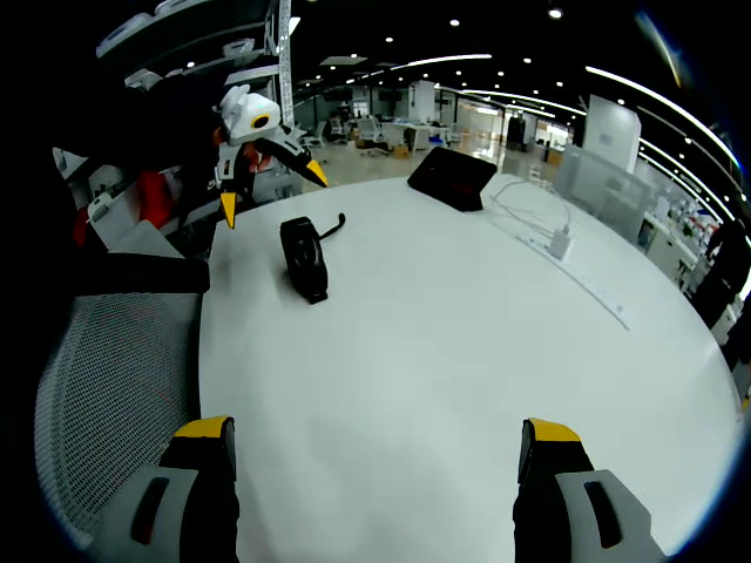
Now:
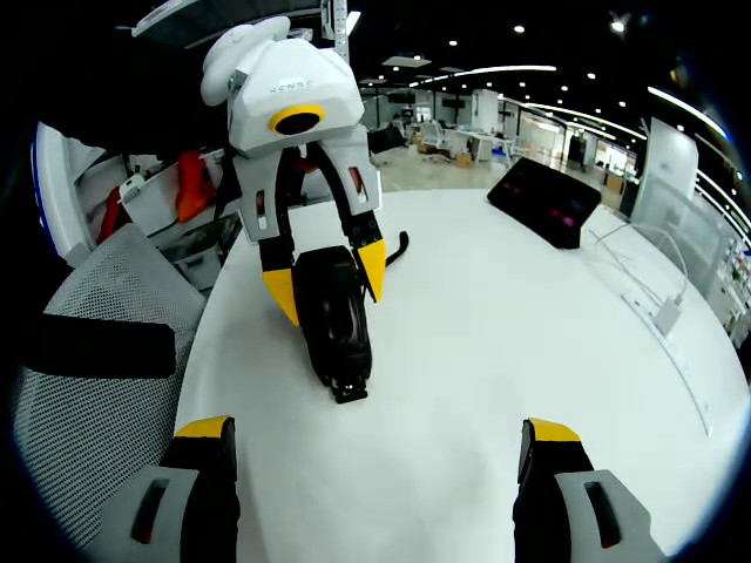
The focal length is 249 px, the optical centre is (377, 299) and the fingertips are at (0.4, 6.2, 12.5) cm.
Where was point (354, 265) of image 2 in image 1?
[314, 227]
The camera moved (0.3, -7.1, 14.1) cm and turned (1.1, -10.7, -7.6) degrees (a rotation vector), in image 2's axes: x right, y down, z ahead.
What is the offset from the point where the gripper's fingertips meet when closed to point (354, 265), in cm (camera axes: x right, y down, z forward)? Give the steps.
Same point in image 1: (314, 227)
Lens distortion: too large to triangulate
Depth by eye ≈ 17.0 cm
Right of the camera = (x - centre x) * depth / focal length = (354 - 377) * 17.0 / 249 = -1.6 cm
Down from the camera = (y - centre y) * depth / focal length = (265 - 299) * 17.0 / 249 = -2.3 cm
From the fingertips = (right, down, depth) - fingertips = (-1.6, -2.3, 17.0) - (0.4, 6.2, 12.5) = (-2.0, -8.5, 4.5) cm
If I closed now, would that point be between the fingertips? no
